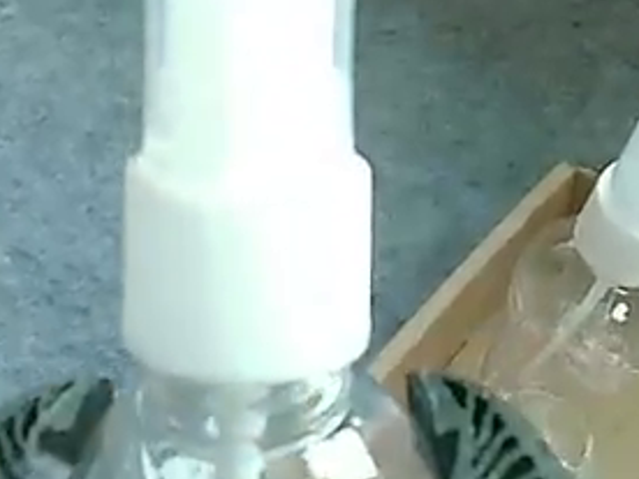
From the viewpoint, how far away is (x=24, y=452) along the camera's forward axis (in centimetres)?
10.5

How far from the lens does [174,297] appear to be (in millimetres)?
98

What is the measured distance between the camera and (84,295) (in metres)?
0.33

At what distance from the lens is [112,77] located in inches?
15.39

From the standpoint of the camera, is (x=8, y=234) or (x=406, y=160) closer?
(x=8, y=234)

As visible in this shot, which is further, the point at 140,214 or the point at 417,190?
the point at 417,190

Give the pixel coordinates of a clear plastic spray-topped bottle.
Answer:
(244, 241)

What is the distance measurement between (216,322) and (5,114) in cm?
30.4

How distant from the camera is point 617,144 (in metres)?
0.38

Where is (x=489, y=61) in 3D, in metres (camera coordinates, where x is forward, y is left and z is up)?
(0.404, -0.066, 0.069)

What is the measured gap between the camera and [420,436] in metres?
0.11

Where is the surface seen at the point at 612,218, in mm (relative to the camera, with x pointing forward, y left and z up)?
(211, -59, 4)

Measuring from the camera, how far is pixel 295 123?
3.72 inches

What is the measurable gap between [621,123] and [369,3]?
0.11 metres

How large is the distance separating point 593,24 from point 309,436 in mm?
352

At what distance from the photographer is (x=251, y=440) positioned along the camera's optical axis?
0.10m

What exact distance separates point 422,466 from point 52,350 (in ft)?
0.77

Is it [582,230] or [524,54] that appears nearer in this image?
[582,230]
